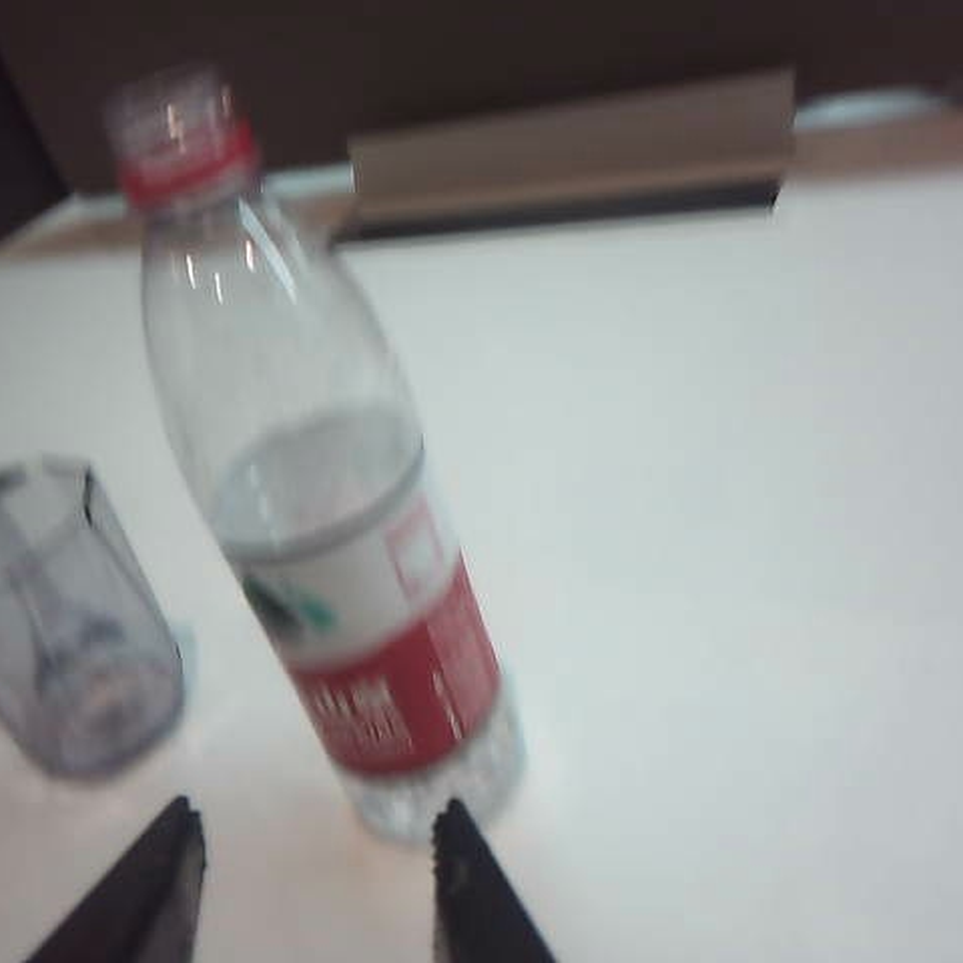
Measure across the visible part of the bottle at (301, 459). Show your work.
True span ≈ 6.2 cm
Endpoints: (195, 501), (416, 415)
Apparent span = √((416 − 195)² + (501 − 415)²) = 237 px
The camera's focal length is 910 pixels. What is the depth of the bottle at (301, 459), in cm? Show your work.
Depth = focal length × true span ÷ apparent span = 910 × 6.2 ÷ 237 = 23.8 cm
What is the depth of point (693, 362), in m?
0.478
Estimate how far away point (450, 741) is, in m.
0.275
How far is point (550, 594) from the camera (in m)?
0.372
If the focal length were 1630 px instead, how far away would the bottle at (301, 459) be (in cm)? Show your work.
Depth = focal length × true span ÷ apparent span = 1630 × 6.2 ÷ 237 = 42.6 cm
